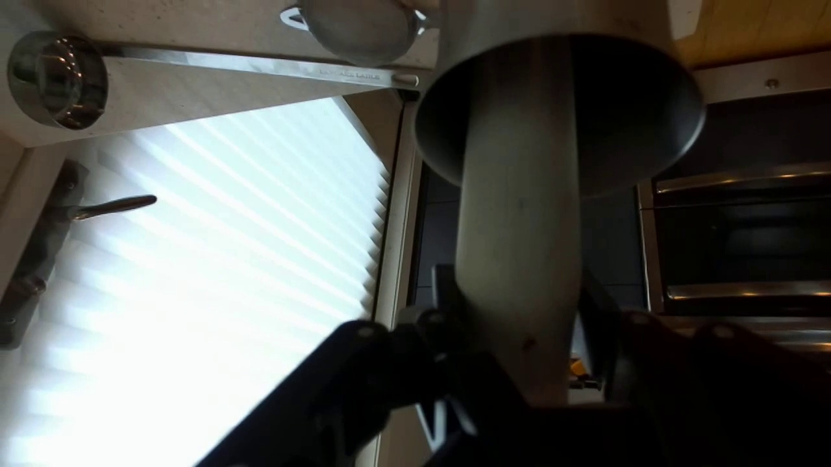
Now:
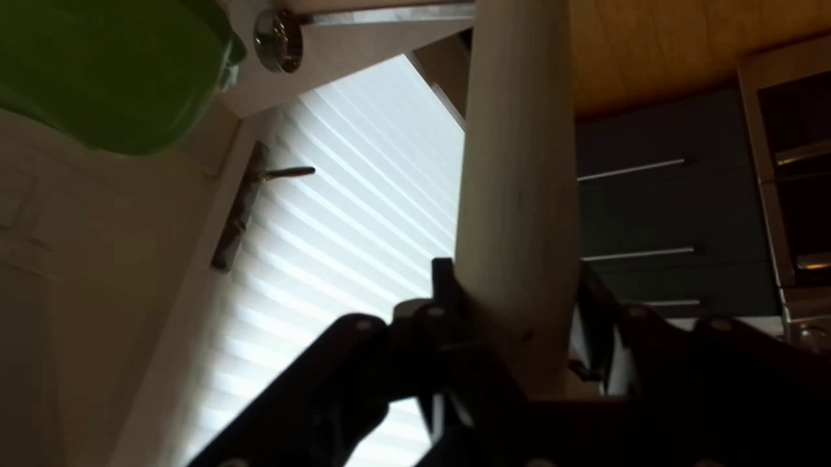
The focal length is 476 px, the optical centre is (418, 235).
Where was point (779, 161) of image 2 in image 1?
[659, 189]
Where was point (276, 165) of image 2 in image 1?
[100, 196]
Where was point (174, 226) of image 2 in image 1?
out of view
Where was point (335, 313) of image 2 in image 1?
[187, 371]
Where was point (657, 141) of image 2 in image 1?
hidden
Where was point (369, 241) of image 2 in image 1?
[234, 273]
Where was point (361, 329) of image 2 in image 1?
on the gripper
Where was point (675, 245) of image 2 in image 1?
hidden
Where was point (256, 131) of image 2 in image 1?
[60, 160]
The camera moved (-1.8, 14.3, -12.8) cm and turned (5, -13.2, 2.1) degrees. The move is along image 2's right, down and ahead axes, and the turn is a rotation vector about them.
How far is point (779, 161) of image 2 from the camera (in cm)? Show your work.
In image 1: (659, 189)
Lens distortion: small
With the camera's turn undone = (659, 189) rotated by (-5, 13.2, -2.1) degrees = (815, 214)
Disparity in y = 214 - 161 = 53 px
Pixels from centre = 214 - 235 = -21 px
Depth = (focal length × move down - pixels from centre × move ahead) / disparity = (476 × 14.3 - (-21) × (-12.8)) / 53 = (6806.8 - 268.8) / 53 = 6538 / 53 = 123.4 cm
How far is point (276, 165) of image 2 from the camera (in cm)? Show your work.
In image 1: (100, 196)
Lens distortion: small
With the camera's turn undone = (100, 196) rotated by (-5, 13.2, -2.1) degrees = (240, 248)
Disparity in y = 248 - 165 = 83 px
Pixels from centre = 248 - 235 = 13 px
Depth = (focal length × move down - pixels from centre × move ahead) / disparity = (476 × 14.3 - 13 × (-12.8)) / 83 = (6806.8 - (-166.4)) / 83 = 6973.2 / 83 = 84.0 cm
